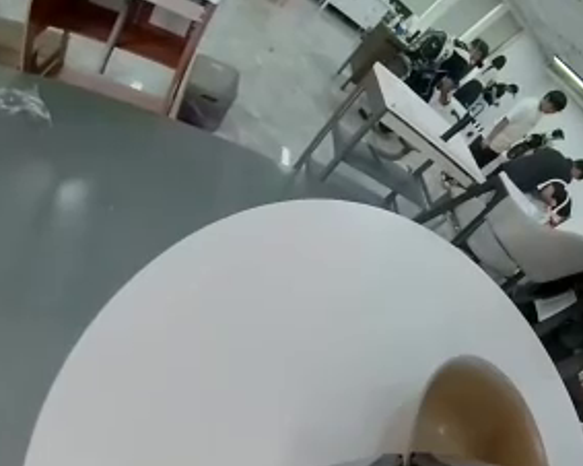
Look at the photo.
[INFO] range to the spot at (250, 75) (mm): 2419
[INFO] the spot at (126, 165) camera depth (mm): 1015
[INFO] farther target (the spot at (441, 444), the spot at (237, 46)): spot at (237, 46)
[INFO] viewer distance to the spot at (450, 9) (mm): 4856
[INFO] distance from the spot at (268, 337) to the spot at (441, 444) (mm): 112
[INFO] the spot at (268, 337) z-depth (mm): 157
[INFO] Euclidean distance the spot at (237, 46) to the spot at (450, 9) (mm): 4745
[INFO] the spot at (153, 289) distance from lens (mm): 144
